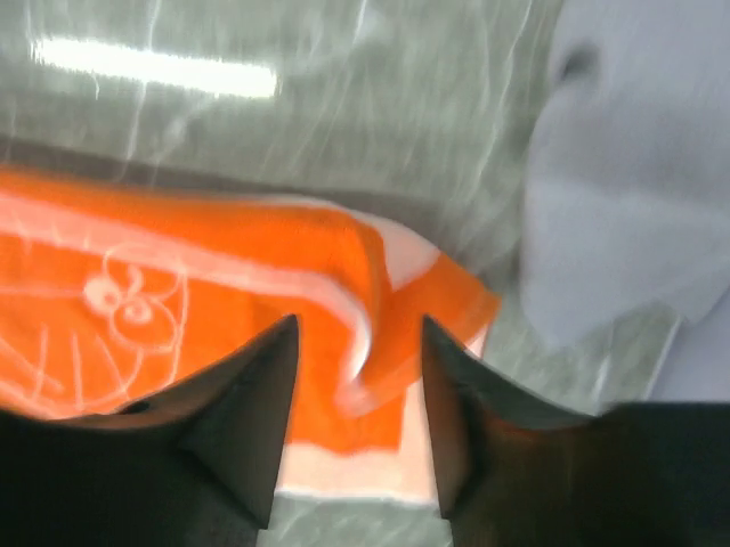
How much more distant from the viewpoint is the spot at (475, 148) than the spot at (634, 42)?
8.1 centimeters.

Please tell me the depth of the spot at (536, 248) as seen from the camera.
31.3 centimeters.

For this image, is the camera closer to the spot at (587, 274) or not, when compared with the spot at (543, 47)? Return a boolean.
False

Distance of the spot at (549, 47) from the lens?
27.0 centimeters.

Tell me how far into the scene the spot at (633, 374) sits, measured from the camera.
34.4 centimeters.

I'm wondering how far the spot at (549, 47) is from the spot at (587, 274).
15.3 centimeters.

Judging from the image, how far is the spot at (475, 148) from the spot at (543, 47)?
7.1 centimeters.

